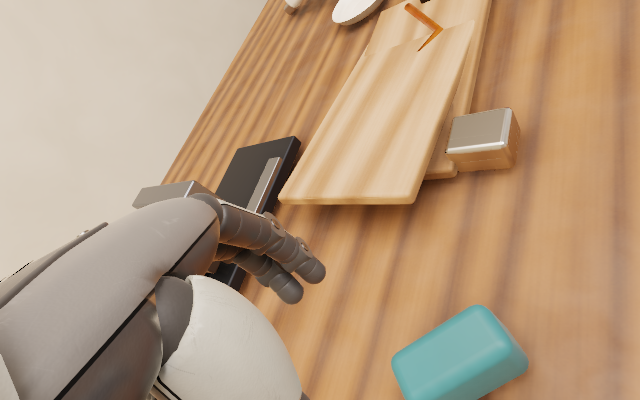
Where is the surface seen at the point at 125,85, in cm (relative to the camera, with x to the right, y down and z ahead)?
(-79.8, -47.0, 151.1)

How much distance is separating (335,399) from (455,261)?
5.64 inches

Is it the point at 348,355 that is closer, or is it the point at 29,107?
the point at 348,355

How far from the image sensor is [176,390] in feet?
0.23

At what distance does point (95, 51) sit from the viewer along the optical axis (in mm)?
1434

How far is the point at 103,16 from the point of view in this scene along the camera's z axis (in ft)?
4.79

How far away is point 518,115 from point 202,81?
1.70 m

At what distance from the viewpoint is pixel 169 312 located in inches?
2.74

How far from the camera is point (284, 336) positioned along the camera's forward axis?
0.35 m

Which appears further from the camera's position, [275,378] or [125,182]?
[125,182]

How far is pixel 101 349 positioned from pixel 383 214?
318 mm

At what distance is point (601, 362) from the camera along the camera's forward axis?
0.20 meters

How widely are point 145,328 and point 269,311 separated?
33.5 centimetres

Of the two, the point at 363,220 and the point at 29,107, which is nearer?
the point at 363,220

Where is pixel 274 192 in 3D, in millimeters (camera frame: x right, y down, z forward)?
(-57, -9, 460)

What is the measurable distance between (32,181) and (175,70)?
0.74 m

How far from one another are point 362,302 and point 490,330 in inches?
5.23

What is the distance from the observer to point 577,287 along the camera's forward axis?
230 millimetres

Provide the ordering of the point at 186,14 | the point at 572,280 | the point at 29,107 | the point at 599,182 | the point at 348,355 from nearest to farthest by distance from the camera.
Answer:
the point at 572,280, the point at 599,182, the point at 348,355, the point at 29,107, the point at 186,14

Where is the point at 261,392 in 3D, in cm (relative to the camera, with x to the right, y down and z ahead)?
(-1.2, 3.9, 7.5)

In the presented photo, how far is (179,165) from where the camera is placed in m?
0.77

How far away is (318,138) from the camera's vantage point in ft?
1.39

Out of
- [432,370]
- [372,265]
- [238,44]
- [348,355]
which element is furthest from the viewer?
[238,44]
